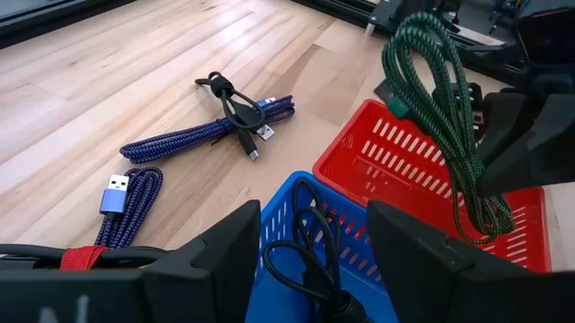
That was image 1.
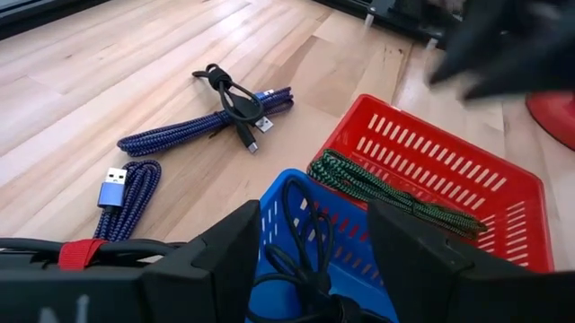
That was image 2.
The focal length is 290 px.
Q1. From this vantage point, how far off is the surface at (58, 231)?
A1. 18.9 centimeters

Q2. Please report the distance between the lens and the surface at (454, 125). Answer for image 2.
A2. 34.3 centimeters

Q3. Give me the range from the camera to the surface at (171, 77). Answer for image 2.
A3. 30.6 centimeters

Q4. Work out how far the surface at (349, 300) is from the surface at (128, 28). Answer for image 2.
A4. 38.3 centimeters

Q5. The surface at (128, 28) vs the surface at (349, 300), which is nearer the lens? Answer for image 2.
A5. The surface at (349, 300)

